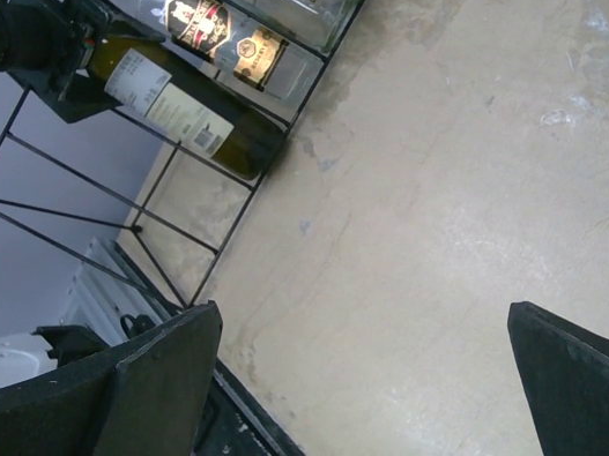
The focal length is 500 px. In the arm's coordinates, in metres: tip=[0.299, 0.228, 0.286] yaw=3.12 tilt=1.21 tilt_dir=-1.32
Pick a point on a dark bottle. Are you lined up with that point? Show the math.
Dark bottle: pixel (153, 81)
Where the gripper would land if lowered vertically: (583, 352)
Offset right in the image ≈ -0.337 m
Offset up in the image ≈ 0.269 m
Image right, in the arm's axes = (cos(yaw), sin(yaw)) = (cos(3.12), sin(3.12)) = (-1.000, 0.022)
Image up, in the arm's axes = (-sin(yaw), cos(yaw)) = (-0.022, -1.000)
Move = offset right · image right + offset up · image up = -0.337 · (-1.000, 0.022) + 0.269 · (-0.022, -1.000) = (0.331, -0.276) m
Target = tip + move = (0.299, 0.228) + (0.331, -0.276) = (0.630, -0.048) m
Length of the move = √(0.331² + (-0.276)²) = 0.431 m
Lined up (within 0.02 m)? 0.431 ≥ 0.02, so no
